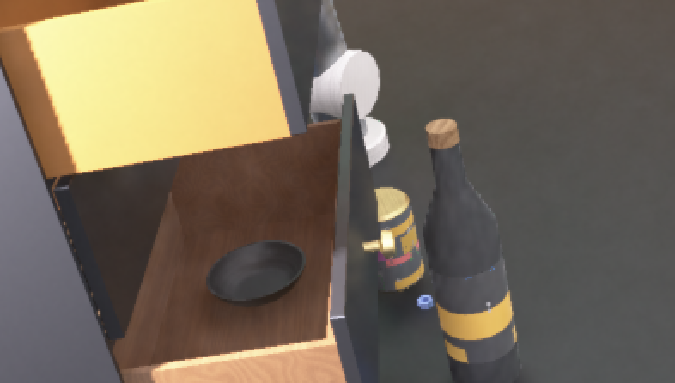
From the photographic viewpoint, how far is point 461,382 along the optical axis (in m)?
1.214

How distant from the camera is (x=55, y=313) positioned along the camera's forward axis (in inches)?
34.00

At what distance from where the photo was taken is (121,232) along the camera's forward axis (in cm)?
91.8

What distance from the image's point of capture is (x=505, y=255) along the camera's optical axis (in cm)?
141.3

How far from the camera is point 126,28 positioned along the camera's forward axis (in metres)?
0.757

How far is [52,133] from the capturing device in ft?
2.622

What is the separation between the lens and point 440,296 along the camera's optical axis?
3.818 ft

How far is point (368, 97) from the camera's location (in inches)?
65.06

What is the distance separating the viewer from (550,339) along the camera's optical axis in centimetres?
125.8

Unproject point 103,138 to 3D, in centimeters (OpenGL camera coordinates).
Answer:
(-16.4, 3.7, -80.0)
